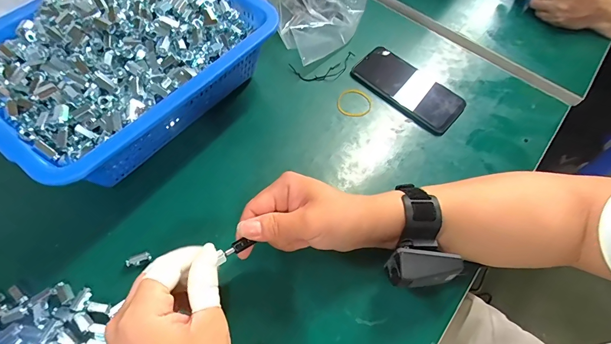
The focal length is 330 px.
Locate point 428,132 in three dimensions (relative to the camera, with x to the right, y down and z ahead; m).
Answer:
(0.163, -0.053, 0.437)

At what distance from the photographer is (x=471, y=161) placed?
1.362ft

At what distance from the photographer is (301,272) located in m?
0.343

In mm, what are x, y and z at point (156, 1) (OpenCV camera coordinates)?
(-170, -195, 377)

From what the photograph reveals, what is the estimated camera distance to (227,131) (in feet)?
1.401

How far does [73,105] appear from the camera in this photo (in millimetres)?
315

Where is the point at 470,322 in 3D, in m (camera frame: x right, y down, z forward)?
(0.219, 0.199, 0.437)

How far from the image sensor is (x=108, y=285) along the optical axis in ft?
1.078

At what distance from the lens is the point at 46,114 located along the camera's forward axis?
12.29 inches

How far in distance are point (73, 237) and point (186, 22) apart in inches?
10.46

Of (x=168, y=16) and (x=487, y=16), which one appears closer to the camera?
(x=168, y=16)

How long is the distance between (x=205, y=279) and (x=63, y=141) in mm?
192

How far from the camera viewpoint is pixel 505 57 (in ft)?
1.659

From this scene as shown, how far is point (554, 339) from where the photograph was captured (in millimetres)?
1034

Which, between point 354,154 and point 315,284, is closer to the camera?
point 315,284

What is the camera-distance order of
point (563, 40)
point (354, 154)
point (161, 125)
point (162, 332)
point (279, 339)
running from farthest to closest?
point (563, 40) → point (354, 154) → point (161, 125) → point (279, 339) → point (162, 332)

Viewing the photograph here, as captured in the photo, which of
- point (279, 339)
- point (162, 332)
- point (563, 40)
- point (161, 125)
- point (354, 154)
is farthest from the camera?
point (563, 40)

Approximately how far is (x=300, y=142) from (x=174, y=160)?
15.9 cm

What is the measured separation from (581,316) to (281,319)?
3.725 feet

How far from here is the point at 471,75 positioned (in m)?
0.485

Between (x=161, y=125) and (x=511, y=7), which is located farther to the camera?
(x=511, y=7)

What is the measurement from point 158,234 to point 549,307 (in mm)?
1195

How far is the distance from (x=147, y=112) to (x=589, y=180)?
446 mm
